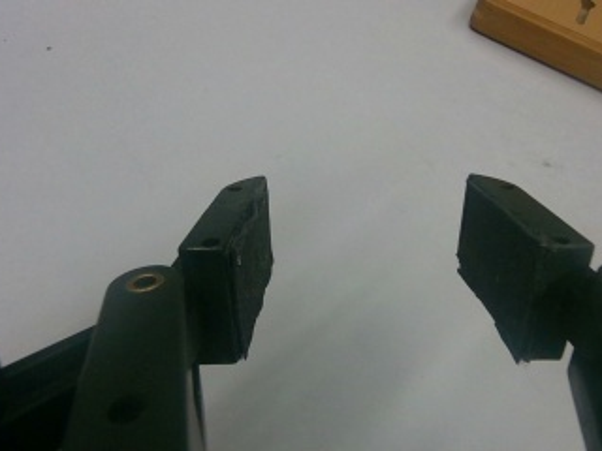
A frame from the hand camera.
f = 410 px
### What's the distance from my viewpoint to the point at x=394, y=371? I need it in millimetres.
150 mm.

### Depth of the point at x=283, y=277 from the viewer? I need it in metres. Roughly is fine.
0.17 m.

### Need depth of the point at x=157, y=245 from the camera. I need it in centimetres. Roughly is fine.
17 cm.

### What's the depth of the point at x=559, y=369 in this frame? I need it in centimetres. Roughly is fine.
15 cm.

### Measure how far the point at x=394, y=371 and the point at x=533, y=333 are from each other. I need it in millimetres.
78 mm.

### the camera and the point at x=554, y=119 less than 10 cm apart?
Nope.

